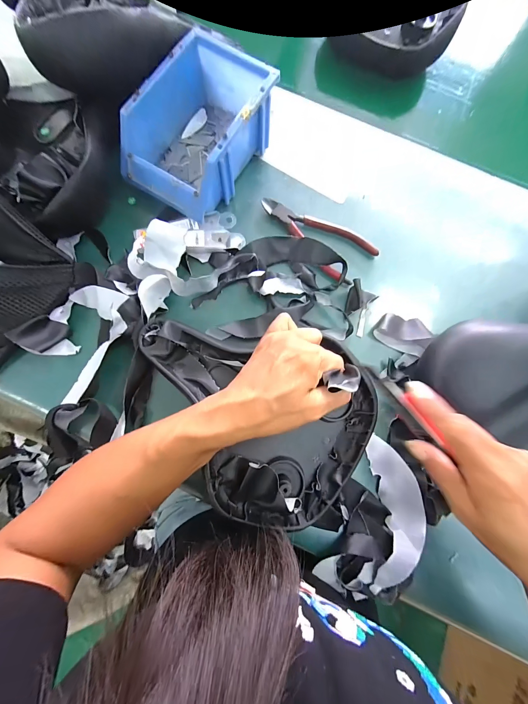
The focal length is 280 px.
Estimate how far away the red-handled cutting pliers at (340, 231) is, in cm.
35.2
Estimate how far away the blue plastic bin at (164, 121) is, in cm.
33.4
